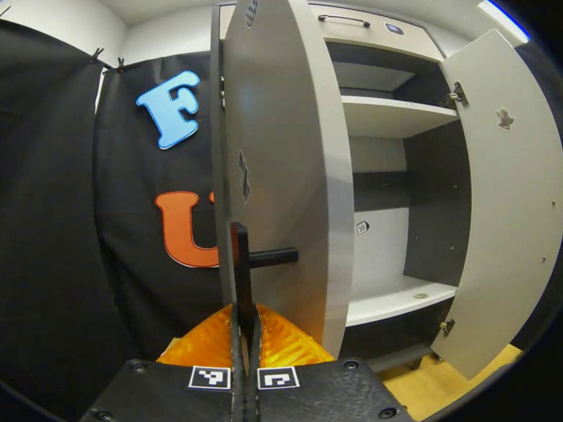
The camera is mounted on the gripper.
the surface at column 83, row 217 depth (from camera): 57.4 centimeters
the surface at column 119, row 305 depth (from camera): 65.7 centimeters
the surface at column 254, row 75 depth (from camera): 17.9 centimeters
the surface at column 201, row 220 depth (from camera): 69.1 centimeters
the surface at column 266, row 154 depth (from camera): 17.5 centimeters
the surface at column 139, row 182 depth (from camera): 65.7 centimeters
